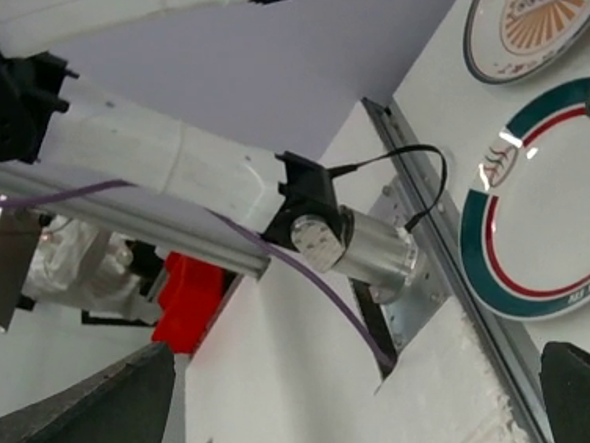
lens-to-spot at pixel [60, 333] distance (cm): 304
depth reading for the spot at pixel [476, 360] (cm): 49
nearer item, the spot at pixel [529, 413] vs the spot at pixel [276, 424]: spot at pixel [529, 413]
